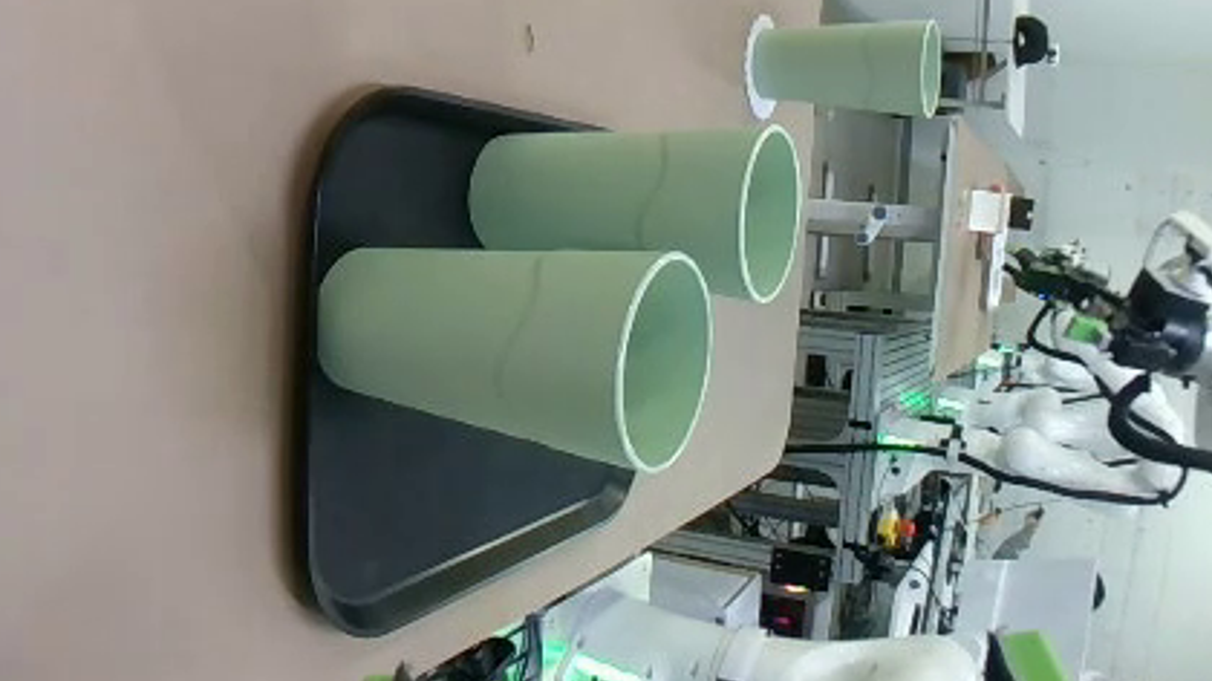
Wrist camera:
If you were aiming the camera, would you swing it left or right to put the tray at (416, 506) dead centre?

left

If the hand sits mid-frame, which side of it, left or right, has less room to spare because of the tray at (416, 506)?

left

